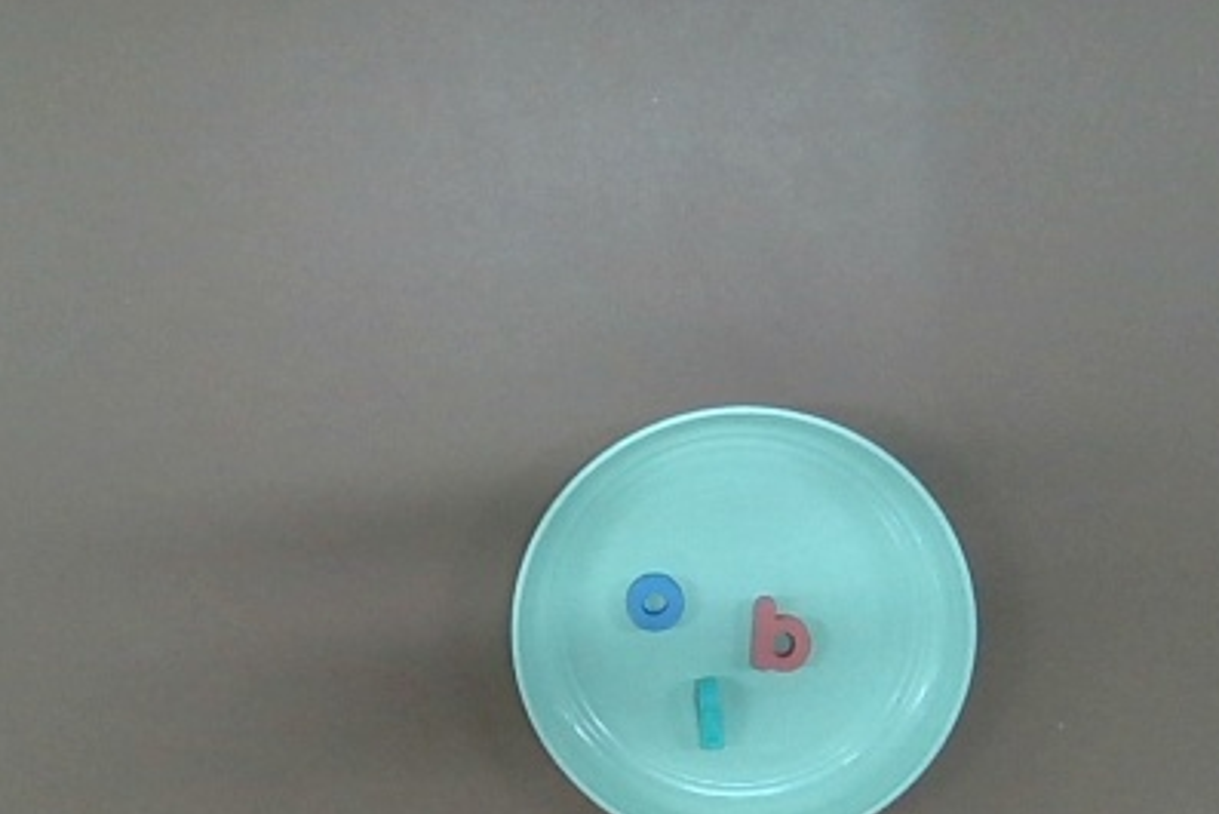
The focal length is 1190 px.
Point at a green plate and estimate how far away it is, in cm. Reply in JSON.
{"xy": [735, 502], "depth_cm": 51.9}
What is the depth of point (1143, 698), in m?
0.524
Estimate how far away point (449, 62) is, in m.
0.509
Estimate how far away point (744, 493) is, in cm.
51.8
